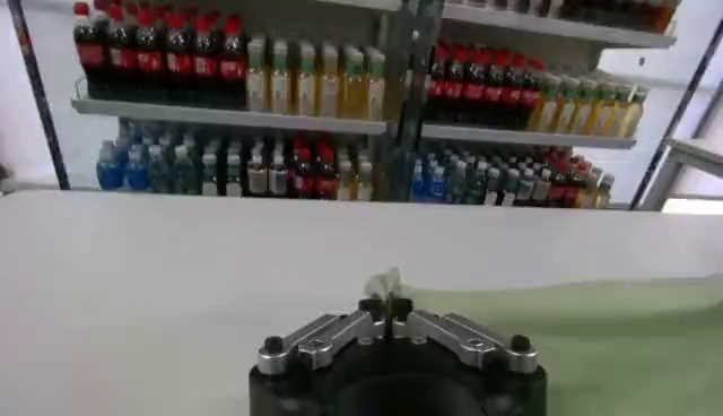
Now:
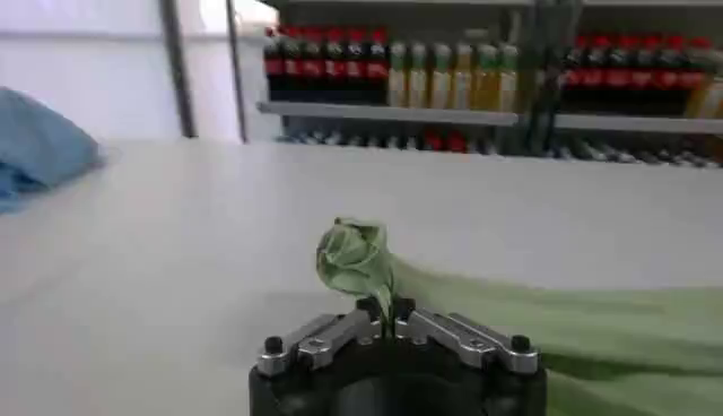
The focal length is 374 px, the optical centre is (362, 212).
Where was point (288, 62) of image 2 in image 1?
[113, 51]
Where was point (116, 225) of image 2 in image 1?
out of view
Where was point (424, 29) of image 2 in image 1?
[288, 22]
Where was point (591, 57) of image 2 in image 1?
[452, 69]
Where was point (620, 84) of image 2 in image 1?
[477, 97]
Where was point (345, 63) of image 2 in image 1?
[191, 58]
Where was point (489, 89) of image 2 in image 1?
[357, 97]
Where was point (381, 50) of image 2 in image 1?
[236, 45]
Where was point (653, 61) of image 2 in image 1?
[503, 78]
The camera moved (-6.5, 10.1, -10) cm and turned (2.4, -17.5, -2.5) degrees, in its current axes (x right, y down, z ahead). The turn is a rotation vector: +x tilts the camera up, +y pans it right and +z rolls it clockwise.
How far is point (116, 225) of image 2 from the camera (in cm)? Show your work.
Match in image 1: out of view, so can't triangulate
Depth by eye: about 37.5 cm
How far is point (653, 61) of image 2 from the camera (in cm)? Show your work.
Match in image 1: (503, 78)
Lens distortion: small
Without the rotation = (503, 78) rotated by (-2.4, 17.5, 2.5) degrees = (659, 82)
Disparity in y = 82 - 61 = 21 px
Pixels from centre = 82 - 212 = -130 px
Depth = (focal length * move down - pixels from centre * move ahead) / disparity = (374 * 10.1 - (-130) * (-10)) / 21 = (3777.4 - 1300) / 21 = 2477.4 / 21 = 118.0 cm
